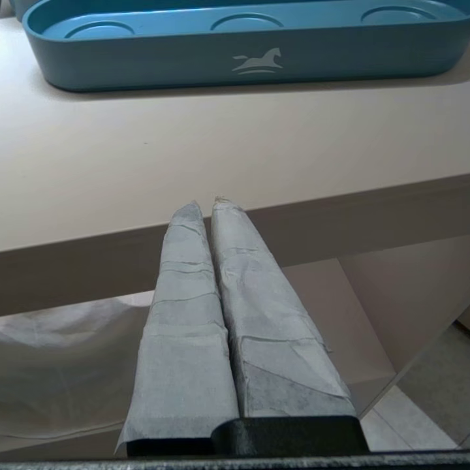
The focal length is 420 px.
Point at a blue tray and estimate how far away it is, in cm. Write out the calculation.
Pixel: (111, 44)
Opposite edges: (31, 45), (467, 45)
Size in pixels = 467 - 31 = 436 px
True size ≈ 37.5 cm
Depth = focal length * true size / size in pixels = 420 * 37.5 / 436 = 36.1 cm
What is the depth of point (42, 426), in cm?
64.8
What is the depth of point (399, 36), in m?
0.341
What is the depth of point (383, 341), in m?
0.702
